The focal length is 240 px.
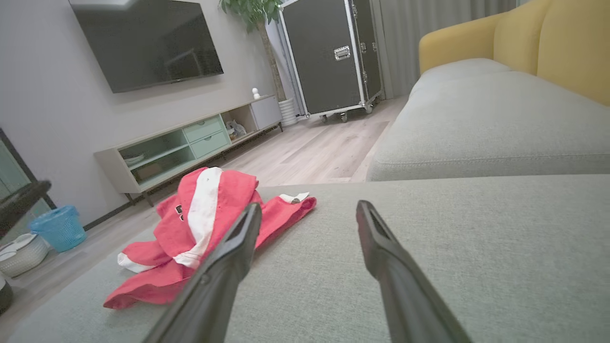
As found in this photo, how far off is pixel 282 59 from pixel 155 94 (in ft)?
6.833

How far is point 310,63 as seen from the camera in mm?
2493

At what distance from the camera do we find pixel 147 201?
1890mm

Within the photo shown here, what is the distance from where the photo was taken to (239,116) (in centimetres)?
276.9

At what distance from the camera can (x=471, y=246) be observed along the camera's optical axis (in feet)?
0.739

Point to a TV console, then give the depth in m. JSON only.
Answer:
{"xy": [190, 148], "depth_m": 2.058}

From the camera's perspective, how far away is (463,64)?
1767 millimetres

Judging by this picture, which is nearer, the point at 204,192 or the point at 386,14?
the point at 204,192

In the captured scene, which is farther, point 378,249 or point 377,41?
point 377,41

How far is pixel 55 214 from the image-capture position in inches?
60.46

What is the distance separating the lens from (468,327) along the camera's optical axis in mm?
162

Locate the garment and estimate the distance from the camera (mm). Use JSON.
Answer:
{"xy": [199, 228], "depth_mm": 332}

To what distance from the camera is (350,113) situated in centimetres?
288.9

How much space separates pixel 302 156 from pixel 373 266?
74.30 inches

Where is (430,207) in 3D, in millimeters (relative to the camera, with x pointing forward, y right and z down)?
(298, 159, 22)

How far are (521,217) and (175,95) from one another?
2.689 meters

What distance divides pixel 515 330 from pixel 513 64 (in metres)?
1.813

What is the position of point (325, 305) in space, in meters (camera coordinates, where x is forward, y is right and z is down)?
(0.214, 0.018, 0.105)

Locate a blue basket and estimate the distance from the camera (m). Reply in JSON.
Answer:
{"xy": [59, 226], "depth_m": 1.509}

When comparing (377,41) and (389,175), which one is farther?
(377,41)
